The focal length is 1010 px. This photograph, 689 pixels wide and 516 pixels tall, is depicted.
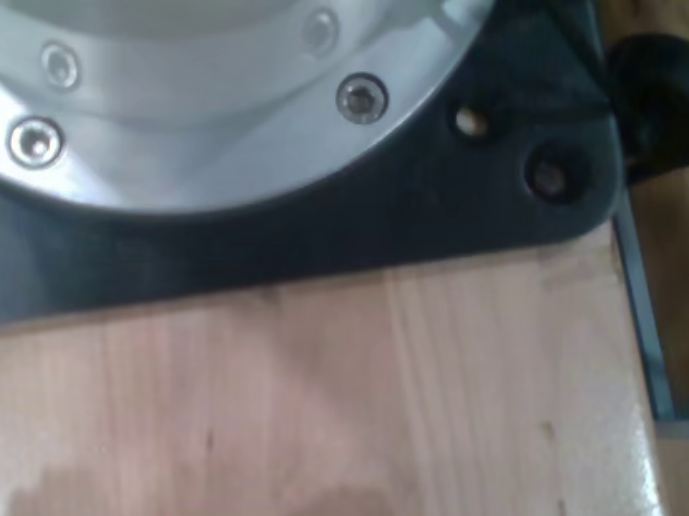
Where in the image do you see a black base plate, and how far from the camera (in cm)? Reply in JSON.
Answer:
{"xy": [221, 241], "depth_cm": 16.2}

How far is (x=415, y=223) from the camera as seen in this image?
0.177 meters

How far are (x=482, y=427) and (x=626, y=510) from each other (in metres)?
0.028

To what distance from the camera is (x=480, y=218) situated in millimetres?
178

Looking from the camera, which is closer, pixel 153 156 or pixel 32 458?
pixel 153 156

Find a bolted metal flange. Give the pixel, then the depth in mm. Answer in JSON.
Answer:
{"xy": [138, 35], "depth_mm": 105}

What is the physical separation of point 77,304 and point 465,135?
0.073 m

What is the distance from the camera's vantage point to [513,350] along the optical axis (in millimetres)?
179

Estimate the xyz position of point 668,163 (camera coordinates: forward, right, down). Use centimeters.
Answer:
(19.4, 6.0, -1.7)

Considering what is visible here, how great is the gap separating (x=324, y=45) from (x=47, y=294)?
0.074 m

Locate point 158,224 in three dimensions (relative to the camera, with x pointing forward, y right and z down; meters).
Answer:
(0.161, -0.030, -0.005)

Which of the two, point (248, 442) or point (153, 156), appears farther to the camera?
point (248, 442)

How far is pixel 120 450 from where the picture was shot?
0.171 m

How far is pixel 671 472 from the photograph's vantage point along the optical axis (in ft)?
3.169

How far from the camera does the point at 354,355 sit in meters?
0.177

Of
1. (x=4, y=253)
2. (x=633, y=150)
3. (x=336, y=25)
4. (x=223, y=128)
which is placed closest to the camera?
(x=336, y=25)

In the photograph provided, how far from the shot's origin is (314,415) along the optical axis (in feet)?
0.572

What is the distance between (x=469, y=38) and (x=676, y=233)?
2.884ft

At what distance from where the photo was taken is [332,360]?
0.176 meters
